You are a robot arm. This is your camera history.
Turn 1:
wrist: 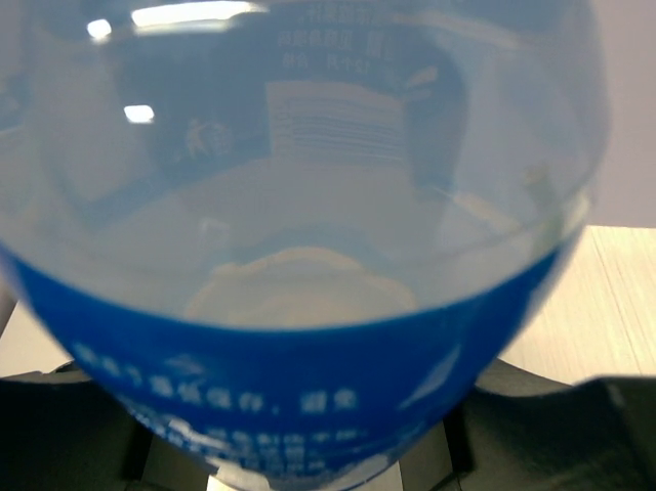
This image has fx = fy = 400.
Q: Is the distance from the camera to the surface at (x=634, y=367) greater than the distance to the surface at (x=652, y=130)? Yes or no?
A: No
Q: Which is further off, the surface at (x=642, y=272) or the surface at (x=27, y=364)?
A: The surface at (x=27, y=364)
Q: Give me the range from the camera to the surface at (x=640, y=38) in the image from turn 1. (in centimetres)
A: About 24.8 centimetres
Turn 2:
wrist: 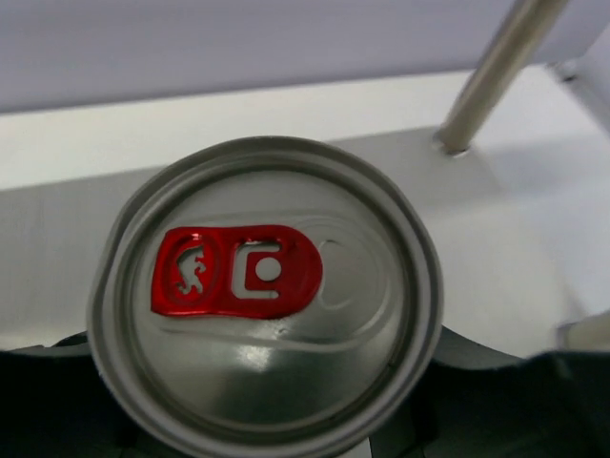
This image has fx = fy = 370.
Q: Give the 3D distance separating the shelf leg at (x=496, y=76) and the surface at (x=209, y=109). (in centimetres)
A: About 24.5 centimetres
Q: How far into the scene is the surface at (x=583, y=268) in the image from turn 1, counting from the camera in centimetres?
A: About 21.0 centimetres
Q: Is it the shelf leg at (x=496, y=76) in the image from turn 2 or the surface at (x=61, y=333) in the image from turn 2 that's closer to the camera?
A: The surface at (x=61, y=333) in the image from turn 2
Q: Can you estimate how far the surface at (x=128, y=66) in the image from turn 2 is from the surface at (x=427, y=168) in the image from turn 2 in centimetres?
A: About 26.4 centimetres
